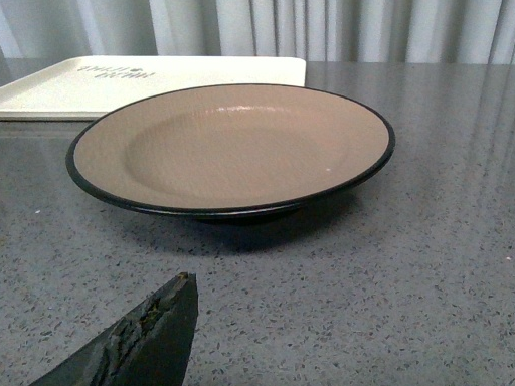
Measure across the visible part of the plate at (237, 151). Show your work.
Physical size ≈ 20.5 cm
Edge pixels: (68, 152), (391, 152)
Apparent size = 391 − 68 = 323 px
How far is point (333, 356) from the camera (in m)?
0.184
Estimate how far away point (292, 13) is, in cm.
66.3
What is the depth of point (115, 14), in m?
0.679
